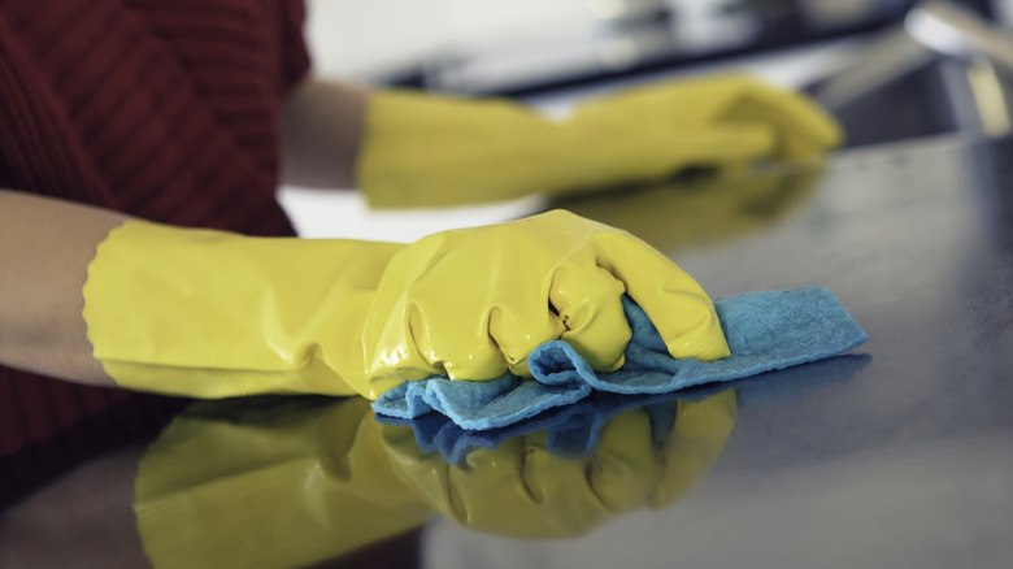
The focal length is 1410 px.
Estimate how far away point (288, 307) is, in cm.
60.0
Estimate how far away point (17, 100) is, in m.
0.723
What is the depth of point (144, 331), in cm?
61.7
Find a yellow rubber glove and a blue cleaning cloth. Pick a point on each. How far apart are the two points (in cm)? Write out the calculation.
Yellow rubber glove: pixel (374, 304), depth ≈ 57.3 cm
Blue cleaning cloth: pixel (646, 361), depth ≈ 54.9 cm
Offset in the image plane ≈ 11.0 cm
Depth offset = 57.3 − 54.9 = 2.4 cm
Distance = √(offset in the image plane² + depth offset²) = √(11.0² + 2.4²) = 11.3 cm
